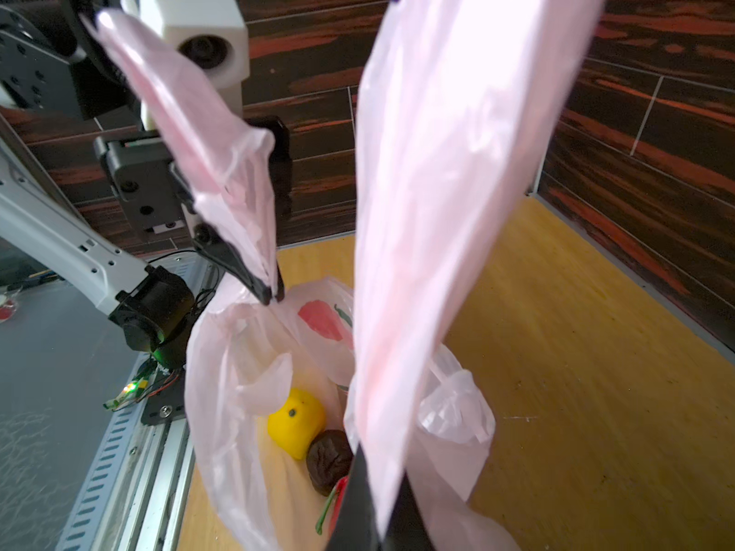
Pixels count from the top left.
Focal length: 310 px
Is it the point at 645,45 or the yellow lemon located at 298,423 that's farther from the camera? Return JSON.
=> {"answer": "point at 645,45"}
